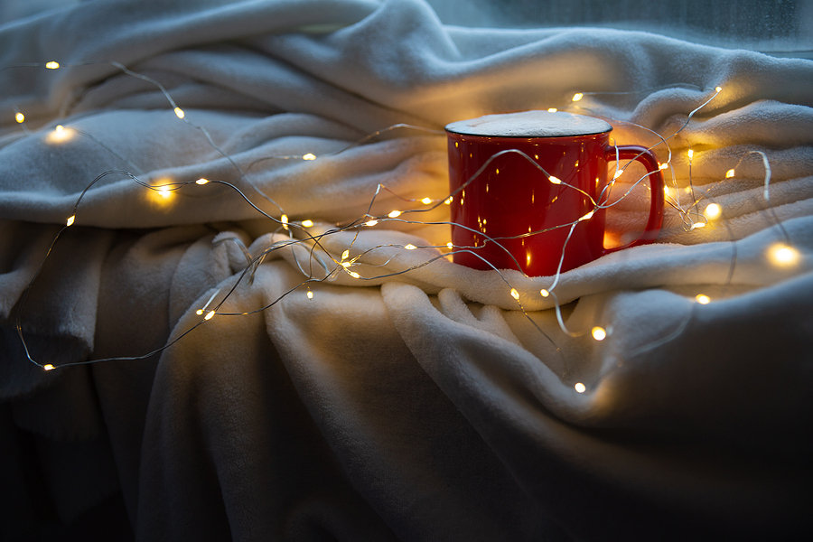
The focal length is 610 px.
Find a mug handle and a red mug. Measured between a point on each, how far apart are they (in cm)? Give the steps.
Mug handle: at (653, 186), depth ≈ 34.3 cm
Red mug: at (537, 191), depth ≈ 33.1 cm
Offset in the image plane ≈ 6.9 cm
Depth offset = 34.3 - 33.1 = 1.2 cm
Distance = √(offset in the image plane² + depth offset²) = √(6.9² + 1.2²) = 7.0 cm
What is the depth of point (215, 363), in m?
0.339
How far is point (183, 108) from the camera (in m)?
0.461
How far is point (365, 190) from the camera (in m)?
0.419
